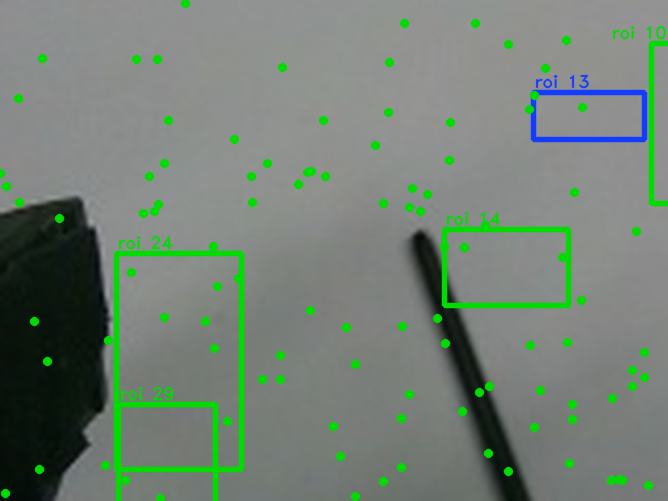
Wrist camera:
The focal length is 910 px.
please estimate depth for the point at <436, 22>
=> Approximately 274 mm.
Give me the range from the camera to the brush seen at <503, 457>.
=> Approximately 213 mm.
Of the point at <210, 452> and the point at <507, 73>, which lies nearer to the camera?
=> The point at <210, 452>.
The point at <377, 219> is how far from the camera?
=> Approximately 244 mm.
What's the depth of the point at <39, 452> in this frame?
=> Approximately 81 mm.
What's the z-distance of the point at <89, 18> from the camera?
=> Approximately 274 mm.
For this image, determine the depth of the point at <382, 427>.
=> Approximately 219 mm.
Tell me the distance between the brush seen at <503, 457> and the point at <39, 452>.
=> Approximately 150 mm.
